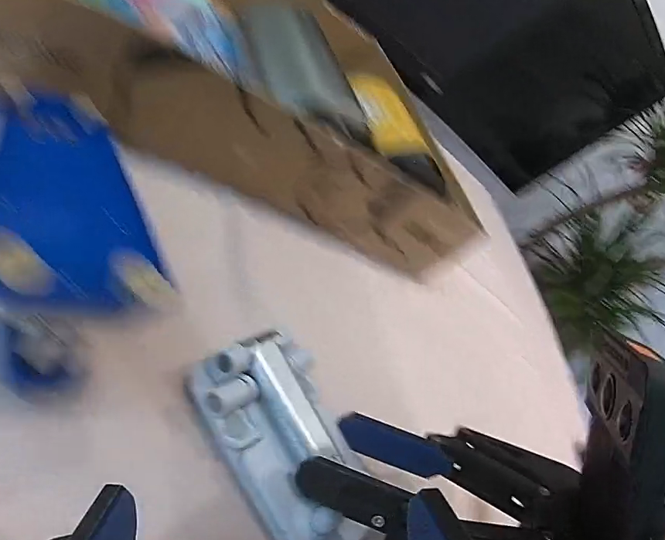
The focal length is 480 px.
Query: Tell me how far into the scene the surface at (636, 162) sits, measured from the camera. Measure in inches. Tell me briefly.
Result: Maybe 51.5 inches.
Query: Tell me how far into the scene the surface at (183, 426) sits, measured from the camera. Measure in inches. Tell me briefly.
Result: Maybe 6.9 inches.
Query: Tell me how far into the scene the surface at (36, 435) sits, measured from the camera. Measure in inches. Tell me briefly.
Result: Maybe 5.1 inches.
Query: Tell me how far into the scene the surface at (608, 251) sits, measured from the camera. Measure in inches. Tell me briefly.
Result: Maybe 52.8 inches.
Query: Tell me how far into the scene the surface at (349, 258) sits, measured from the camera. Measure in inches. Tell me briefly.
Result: Maybe 13.8 inches.
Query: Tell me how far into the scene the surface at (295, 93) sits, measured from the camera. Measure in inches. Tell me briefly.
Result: Maybe 10.7 inches.
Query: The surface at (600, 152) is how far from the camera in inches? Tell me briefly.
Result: That's 55.3 inches.
